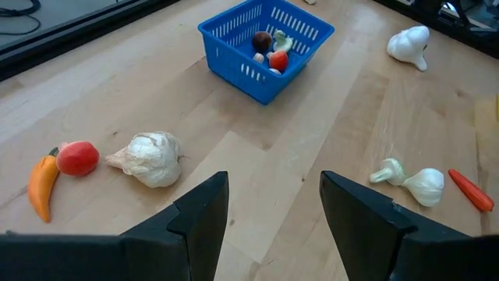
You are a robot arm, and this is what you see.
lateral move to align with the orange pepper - Left 6.6 inches.
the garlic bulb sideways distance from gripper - Left 3.3 inches.
